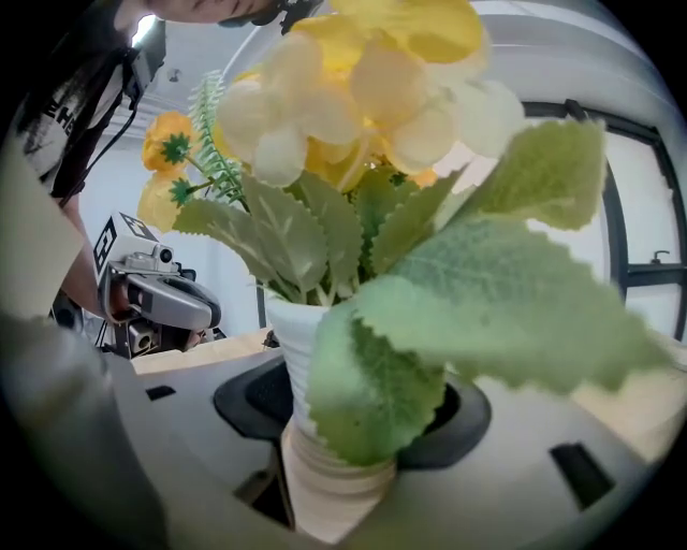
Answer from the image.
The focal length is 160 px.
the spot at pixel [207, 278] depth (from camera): 1.56 m
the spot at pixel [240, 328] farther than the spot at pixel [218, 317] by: 1.43 m
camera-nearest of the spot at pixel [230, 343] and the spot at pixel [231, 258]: the spot at pixel [230, 343]
